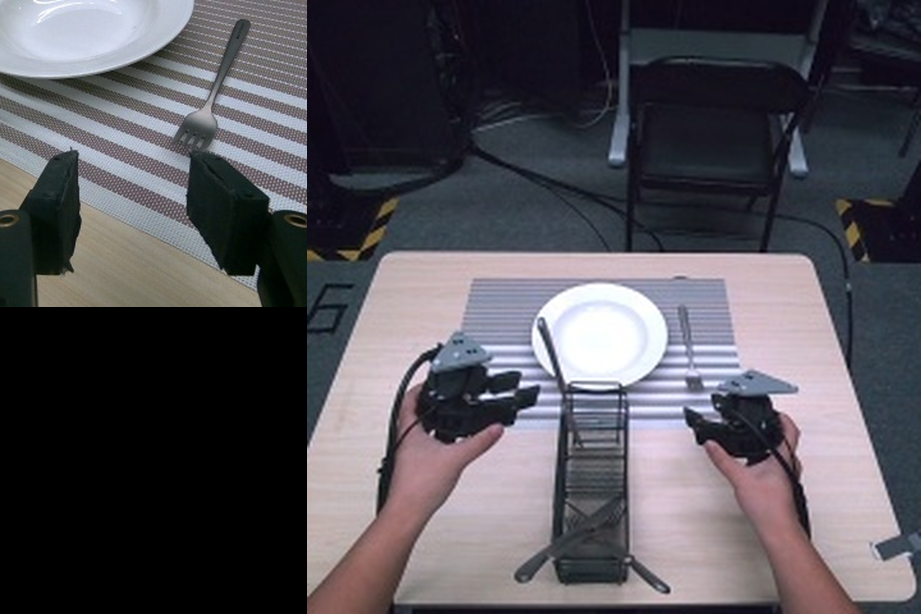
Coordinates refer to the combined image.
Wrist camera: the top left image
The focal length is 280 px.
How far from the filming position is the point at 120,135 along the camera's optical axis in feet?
0.654

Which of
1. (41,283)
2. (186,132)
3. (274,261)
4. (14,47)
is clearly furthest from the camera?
(14,47)

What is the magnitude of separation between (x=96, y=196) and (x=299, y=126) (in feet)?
0.498

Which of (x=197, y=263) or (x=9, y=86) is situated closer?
(x=197, y=263)

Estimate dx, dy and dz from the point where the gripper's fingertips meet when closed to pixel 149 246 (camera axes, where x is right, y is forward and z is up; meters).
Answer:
(0.006, 0.045, -0.045)

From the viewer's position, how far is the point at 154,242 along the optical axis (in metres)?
0.158

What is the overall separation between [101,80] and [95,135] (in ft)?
0.195

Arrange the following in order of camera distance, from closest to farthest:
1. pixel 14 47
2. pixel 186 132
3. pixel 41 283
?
pixel 41 283 < pixel 186 132 < pixel 14 47

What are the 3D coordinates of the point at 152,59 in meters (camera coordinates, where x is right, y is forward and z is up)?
(-0.001, 0.250, 0.084)

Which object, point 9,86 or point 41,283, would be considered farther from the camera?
point 9,86

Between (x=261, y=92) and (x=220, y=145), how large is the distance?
0.065 metres

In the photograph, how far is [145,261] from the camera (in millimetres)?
152

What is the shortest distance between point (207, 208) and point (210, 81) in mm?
169

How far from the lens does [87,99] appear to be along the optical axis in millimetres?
218

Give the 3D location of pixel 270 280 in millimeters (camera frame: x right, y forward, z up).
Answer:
(28, 72, -31)

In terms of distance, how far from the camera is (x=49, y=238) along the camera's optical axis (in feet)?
0.226

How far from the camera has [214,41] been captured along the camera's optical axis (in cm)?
26.8

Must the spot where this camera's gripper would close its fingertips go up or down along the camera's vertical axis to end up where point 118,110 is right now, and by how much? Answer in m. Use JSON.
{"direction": "up", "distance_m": 0.039}

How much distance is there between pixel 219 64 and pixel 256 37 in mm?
56

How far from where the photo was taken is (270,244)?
0.236 ft

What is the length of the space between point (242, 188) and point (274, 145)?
13.9 centimetres

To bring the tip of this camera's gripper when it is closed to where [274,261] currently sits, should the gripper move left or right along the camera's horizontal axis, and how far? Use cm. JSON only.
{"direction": "right", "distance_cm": 3.8}

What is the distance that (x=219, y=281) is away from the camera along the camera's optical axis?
0.492 ft

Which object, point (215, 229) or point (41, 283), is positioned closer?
point (215, 229)

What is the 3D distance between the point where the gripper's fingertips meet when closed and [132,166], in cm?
7.3

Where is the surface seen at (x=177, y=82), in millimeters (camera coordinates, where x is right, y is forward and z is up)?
(18, 234, 58)

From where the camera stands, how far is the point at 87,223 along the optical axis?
0.528 feet
